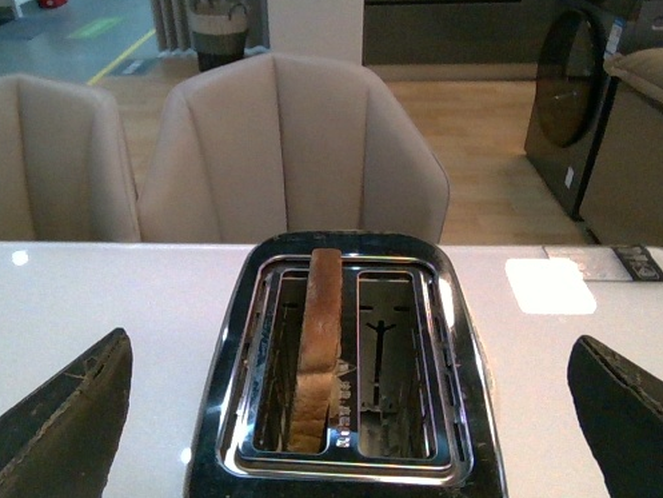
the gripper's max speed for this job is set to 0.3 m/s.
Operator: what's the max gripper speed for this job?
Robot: the max gripper speed is 0.3 m/s.
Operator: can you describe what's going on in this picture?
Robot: a shiny toaster sits on a white table with a slice of bread in one of its slots, and dark gripper fingers show at both sides. behind the table there are padded light chairs, a wooden floor and a dark front-loading machine.
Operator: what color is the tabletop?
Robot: white
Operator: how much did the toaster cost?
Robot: i can't tell what it cost from a photo.
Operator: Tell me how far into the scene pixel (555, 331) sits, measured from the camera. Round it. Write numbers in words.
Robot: Sixty centimetres.
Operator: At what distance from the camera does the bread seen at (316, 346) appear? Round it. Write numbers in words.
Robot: Twenty-seven centimetres.
